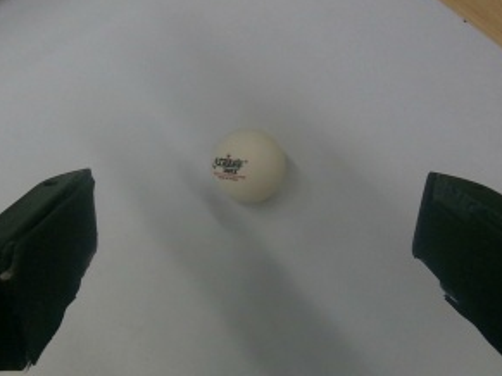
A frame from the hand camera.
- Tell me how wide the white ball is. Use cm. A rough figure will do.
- 4 cm
